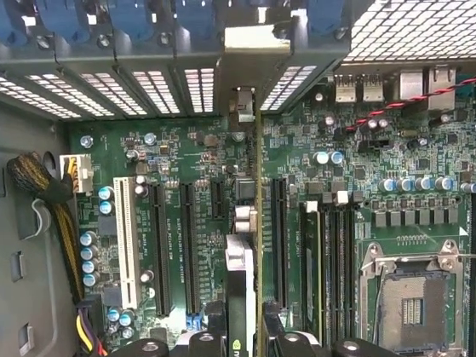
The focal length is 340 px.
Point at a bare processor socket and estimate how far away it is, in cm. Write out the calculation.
Pixel: (411, 312)
Opposite edges: (359, 296), (462, 296)
Size in pixels = 462 − 359 = 103 px
Actual size ≈ 7.7 cm
Depth = focal length × actual size ÷ size in pixels = 340 × 7.7 ÷ 103 = 25.4 cm
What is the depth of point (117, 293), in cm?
22.8
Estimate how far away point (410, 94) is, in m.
0.202
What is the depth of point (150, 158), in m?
0.227
